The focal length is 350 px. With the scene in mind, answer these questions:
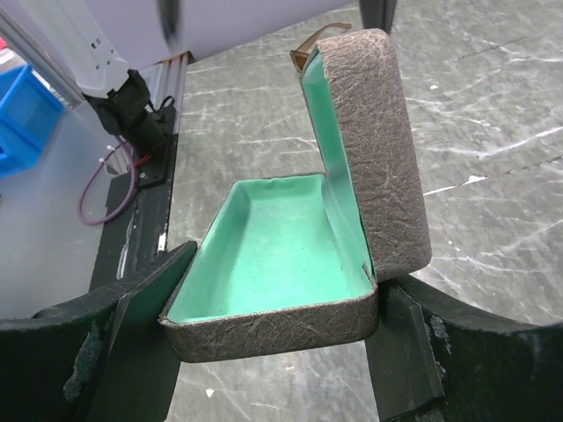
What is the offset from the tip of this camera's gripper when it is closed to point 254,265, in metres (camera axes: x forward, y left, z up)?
(0.001, 0.009, -0.006)

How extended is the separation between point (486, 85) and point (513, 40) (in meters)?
0.106

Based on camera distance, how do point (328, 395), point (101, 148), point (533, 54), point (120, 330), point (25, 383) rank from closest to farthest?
point (25, 383), point (120, 330), point (328, 395), point (533, 54), point (101, 148)

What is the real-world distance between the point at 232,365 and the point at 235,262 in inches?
10.51

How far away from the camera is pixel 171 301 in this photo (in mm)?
111

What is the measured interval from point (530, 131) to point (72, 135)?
2.764 ft

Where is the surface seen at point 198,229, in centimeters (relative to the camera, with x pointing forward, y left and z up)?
(49.8, 12.9, -2.9)

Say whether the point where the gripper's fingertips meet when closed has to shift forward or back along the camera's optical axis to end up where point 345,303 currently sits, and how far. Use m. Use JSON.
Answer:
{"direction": "back", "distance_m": 0.051}

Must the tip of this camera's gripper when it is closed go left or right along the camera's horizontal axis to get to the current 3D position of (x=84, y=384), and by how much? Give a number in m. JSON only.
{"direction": "left", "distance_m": 0.035}

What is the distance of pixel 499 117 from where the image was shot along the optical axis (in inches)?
17.55

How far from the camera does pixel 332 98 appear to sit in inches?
3.77

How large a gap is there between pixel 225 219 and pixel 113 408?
0.349 ft

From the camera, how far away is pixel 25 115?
0.722 metres

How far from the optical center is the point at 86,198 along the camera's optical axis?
614mm

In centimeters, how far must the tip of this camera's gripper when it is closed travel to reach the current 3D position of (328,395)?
24.7

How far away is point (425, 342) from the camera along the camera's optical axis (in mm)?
73

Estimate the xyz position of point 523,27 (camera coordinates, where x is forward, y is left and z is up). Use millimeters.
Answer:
(521, -359, 276)

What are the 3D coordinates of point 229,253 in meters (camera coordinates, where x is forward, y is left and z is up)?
(0.159, 0.027, -0.020)

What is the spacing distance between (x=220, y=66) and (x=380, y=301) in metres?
0.730

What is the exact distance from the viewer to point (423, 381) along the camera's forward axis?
7.3 cm

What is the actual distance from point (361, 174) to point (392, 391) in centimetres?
6.1

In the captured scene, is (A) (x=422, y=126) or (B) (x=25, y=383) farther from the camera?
(A) (x=422, y=126)

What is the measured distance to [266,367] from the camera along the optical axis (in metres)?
0.363

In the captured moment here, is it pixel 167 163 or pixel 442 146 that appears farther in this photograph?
pixel 167 163

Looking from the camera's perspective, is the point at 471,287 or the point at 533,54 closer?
the point at 471,287

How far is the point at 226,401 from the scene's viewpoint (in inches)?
14.04

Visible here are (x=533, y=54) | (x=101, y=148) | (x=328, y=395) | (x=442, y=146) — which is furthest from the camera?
(x=101, y=148)
